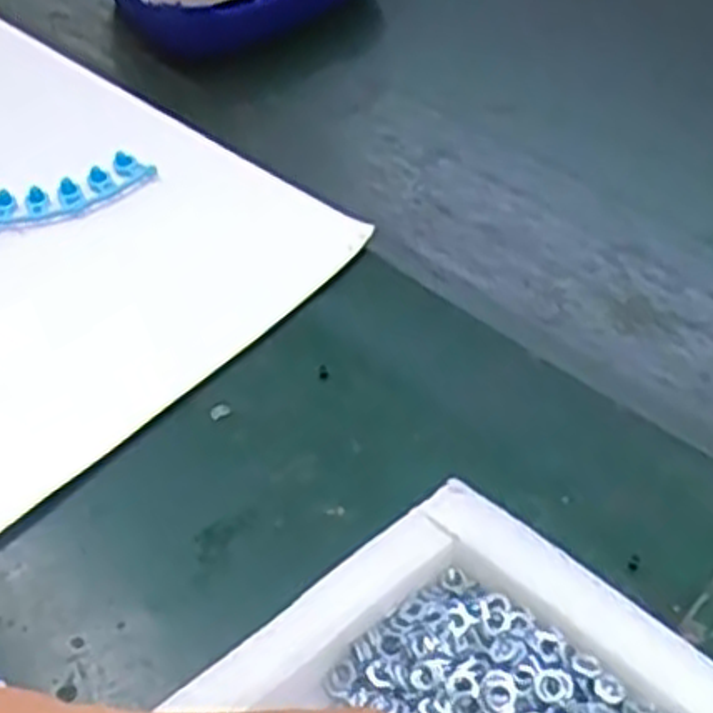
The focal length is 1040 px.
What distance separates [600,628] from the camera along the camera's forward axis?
13.84 inches

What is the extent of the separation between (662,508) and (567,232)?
177 mm

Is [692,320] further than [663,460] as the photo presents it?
Yes

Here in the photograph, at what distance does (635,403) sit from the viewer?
0.468 m

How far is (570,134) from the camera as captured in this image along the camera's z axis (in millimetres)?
614

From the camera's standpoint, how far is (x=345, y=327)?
0.492m

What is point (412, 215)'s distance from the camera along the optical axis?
54.2 cm

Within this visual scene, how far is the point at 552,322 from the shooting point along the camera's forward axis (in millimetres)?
506

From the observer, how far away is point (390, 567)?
370 mm

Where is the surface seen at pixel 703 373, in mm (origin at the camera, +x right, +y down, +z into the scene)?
(157, 8, 488)

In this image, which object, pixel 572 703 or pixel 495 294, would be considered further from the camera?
pixel 495 294

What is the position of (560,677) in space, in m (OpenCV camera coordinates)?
(0.066, 0.105, 0.348)

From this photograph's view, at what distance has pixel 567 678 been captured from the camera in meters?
0.347

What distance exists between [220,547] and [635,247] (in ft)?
0.880

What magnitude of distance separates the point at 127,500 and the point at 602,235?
282 millimetres

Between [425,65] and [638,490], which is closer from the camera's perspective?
[638,490]

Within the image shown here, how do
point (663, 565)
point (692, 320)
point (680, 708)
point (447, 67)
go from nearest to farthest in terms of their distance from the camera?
1. point (680, 708)
2. point (663, 565)
3. point (692, 320)
4. point (447, 67)

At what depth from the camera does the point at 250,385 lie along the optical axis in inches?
18.37

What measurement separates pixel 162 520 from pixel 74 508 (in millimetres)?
37

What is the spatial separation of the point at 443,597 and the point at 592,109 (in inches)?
14.38

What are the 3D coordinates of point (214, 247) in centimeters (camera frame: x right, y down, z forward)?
(-9.8, -7.5, 71.1)

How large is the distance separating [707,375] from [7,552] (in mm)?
319

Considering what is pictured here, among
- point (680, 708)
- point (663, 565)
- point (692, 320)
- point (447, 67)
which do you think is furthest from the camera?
point (447, 67)
